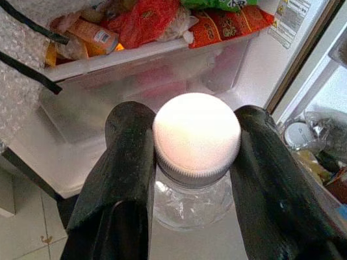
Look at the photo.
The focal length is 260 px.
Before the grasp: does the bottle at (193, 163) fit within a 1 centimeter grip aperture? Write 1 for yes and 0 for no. 0
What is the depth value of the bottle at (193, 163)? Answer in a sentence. The range from the camera to the bottle at (193, 163) is 8 centimeters.
